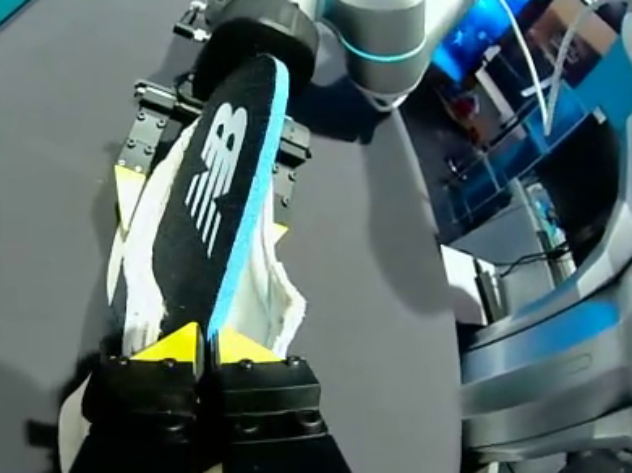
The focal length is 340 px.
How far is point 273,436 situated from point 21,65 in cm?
36.4

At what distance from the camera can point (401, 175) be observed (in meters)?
0.48

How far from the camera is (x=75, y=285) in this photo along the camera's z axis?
18.1 cm

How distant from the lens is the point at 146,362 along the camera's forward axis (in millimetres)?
82

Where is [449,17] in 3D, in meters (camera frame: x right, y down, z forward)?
(0.188, -0.259, 0.345)

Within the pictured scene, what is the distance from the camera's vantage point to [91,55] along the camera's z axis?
0.857 ft

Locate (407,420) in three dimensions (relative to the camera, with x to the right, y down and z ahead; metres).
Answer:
(0.101, 0.179, 0.298)

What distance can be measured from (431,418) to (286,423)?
0.32m

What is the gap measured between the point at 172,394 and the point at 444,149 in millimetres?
2920

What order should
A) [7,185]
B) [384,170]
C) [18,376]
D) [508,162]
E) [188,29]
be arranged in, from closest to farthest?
[18,376] → [7,185] → [188,29] → [384,170] → [508,162]

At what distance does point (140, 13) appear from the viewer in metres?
0.33

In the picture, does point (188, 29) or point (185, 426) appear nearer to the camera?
point (185, 426)

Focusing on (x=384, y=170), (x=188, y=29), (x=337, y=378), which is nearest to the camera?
(x=188, y=29)

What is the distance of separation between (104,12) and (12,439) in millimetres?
459

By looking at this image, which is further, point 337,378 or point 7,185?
point 337,378

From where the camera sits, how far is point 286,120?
0.766ft

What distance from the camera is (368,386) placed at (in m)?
0.29

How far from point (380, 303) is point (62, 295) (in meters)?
0.28

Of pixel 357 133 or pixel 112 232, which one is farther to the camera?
pixel 357 133

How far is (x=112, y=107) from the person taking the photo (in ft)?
0.83

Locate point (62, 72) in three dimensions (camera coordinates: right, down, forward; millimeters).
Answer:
(-235, -158, 233)

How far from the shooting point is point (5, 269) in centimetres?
15.3

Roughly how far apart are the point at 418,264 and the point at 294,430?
35.8cm
